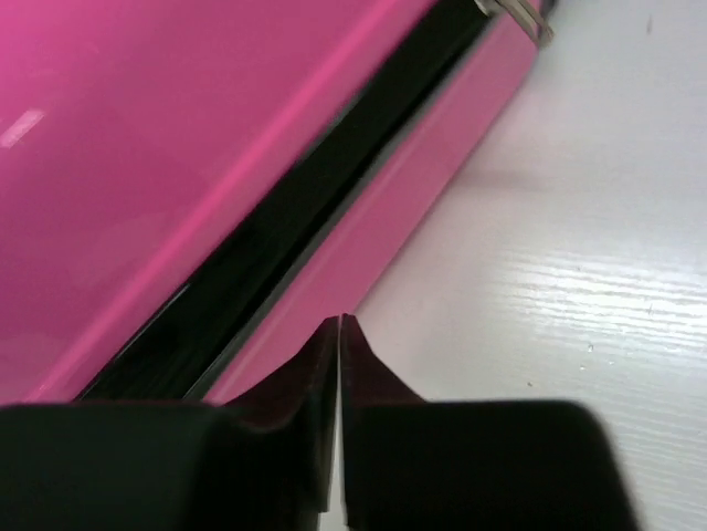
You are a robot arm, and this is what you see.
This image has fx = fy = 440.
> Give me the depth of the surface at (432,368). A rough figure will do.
27 cm
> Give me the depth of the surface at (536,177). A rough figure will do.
28 cm
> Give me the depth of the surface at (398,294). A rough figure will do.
29 cm
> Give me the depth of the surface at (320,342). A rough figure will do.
12 cm
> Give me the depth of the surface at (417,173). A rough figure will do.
23 cm
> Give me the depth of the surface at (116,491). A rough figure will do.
3 cm
